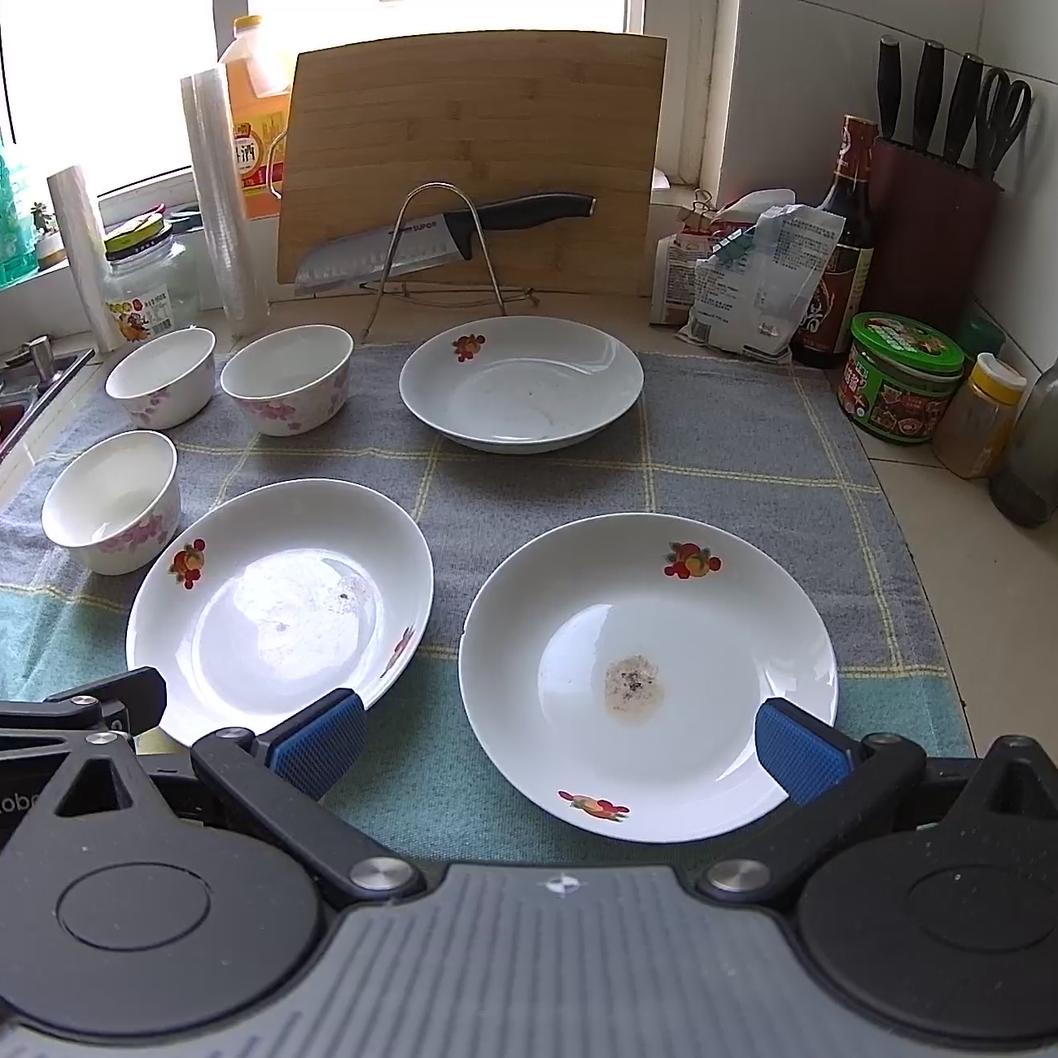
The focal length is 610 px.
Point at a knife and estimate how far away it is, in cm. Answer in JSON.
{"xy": [435, 240], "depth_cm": 46.7}
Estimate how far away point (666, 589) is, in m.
0.333
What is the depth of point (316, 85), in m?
0.406
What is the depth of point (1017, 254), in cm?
36.8
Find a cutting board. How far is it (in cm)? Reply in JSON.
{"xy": [508, 111], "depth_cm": 41.5}
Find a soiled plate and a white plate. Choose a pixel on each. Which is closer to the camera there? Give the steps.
Soiled plate: pixel (503, 383), depth ≈ 46.3 cm
White plate: pixel (625, 648), depth ≈ 30.9 cm
Comparison: 30.9 < 46.3
Answer: white plate
